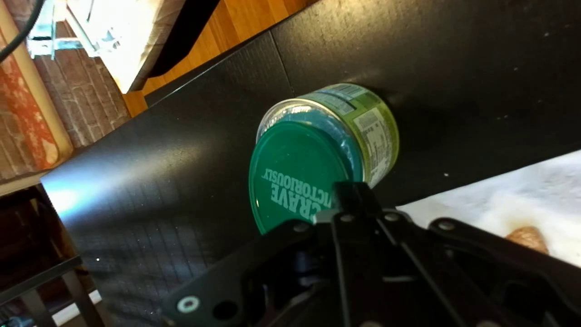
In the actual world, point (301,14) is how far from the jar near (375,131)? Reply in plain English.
~114 millimeters

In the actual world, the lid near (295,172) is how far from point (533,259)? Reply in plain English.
~125 millimeters

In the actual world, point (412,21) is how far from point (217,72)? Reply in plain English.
~200 millimeters

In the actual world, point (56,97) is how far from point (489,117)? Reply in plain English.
~2311 millimeters

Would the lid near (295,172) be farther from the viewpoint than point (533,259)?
Yes.

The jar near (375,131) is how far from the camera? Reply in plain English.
It's about 217 millimeters away.

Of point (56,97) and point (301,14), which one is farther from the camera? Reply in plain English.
My answer is point (56,97).

